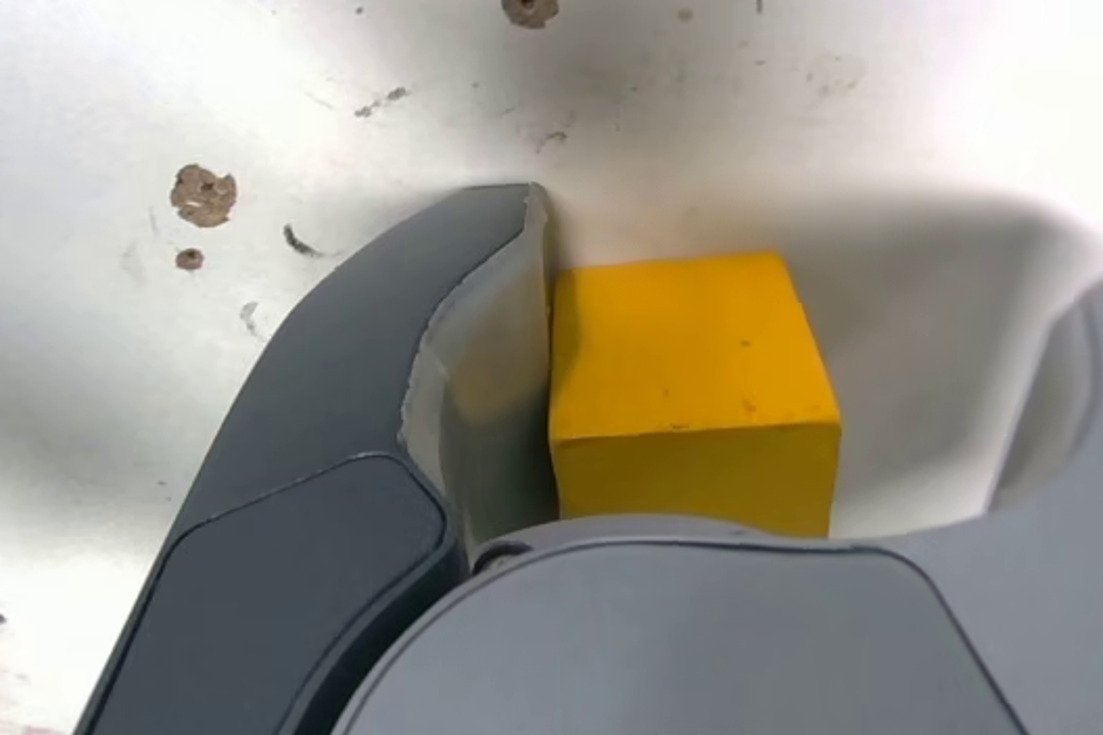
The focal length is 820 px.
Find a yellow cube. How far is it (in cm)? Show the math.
Pixel: (692, 362)
Opposite edges: (552, 394), (834, 394)
Size in pixels = 834 - 552 = 282 px
Physical size ≈ 3.9 cm
Depth = focal length · physical size / size in pixels = 820 · 3.9 / 282 = 11.3 cm
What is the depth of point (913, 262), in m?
0.141
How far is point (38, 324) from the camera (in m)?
0.156
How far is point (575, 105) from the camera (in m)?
0.127
